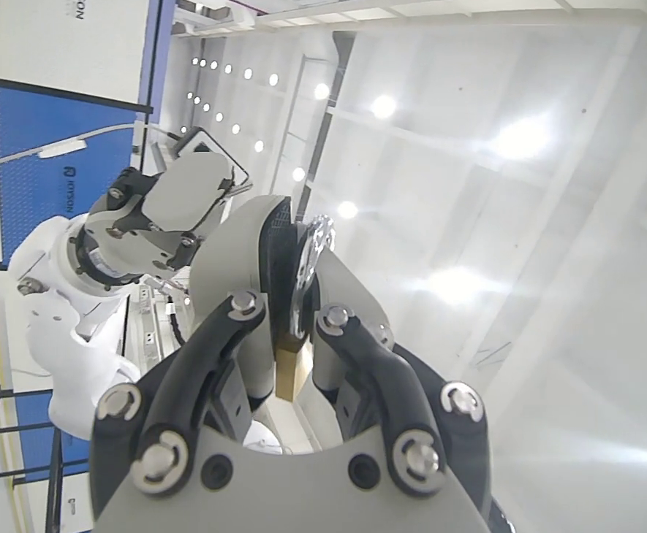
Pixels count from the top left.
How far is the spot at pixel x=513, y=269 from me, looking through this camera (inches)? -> Approx. 267.0 in.
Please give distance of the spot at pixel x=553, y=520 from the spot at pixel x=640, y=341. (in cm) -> Approx. 359.3 cm.
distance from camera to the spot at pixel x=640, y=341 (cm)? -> Approx. 527.9 cm.
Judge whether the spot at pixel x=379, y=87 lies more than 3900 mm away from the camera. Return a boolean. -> True
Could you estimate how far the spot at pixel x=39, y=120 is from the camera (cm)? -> Approx. 222.2 cm.
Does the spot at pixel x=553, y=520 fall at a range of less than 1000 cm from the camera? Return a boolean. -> True
